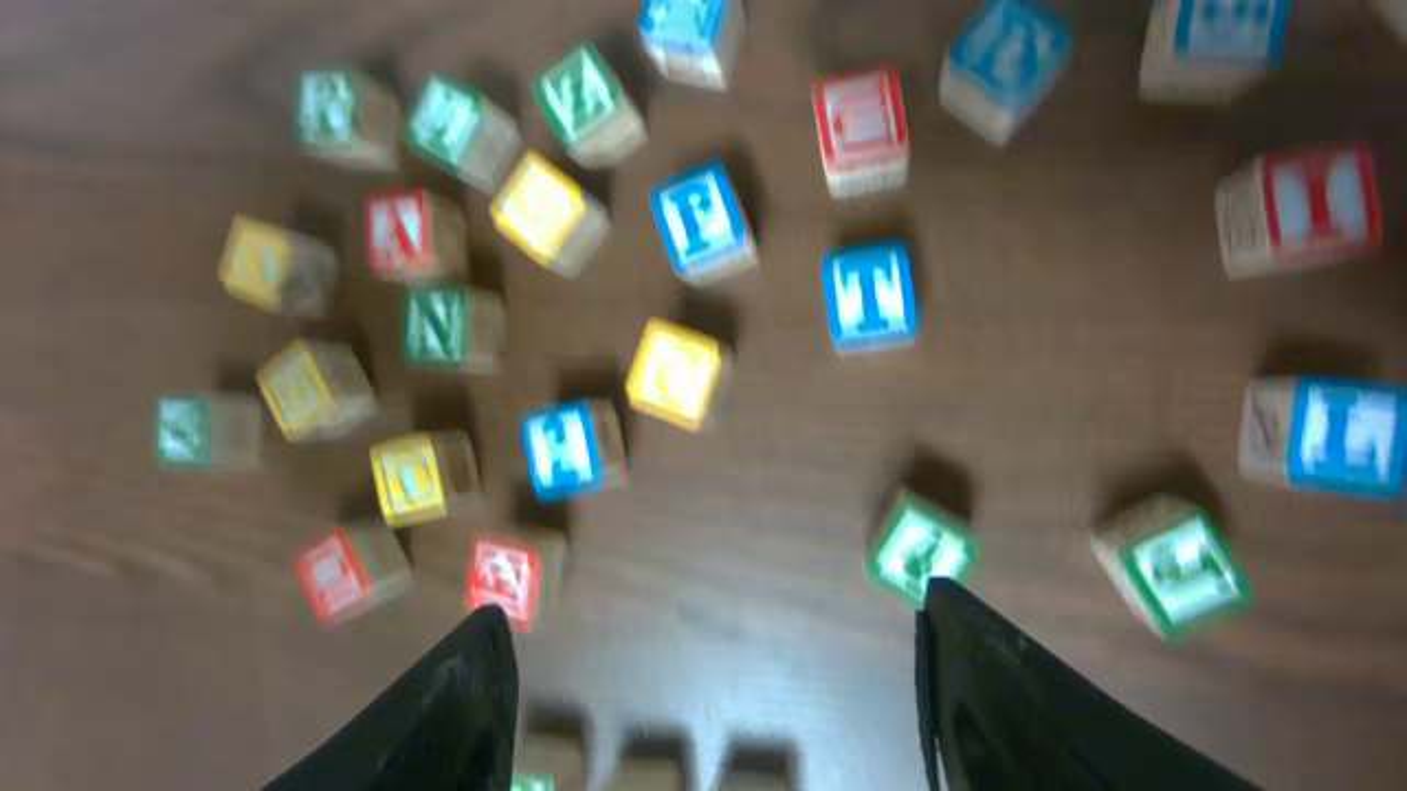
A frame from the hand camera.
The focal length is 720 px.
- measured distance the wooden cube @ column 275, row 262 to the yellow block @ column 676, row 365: 7.4 inches
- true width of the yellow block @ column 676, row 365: 1.2 inches
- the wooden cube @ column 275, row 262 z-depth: 12.2 inches
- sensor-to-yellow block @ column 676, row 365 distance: 10.5 inches
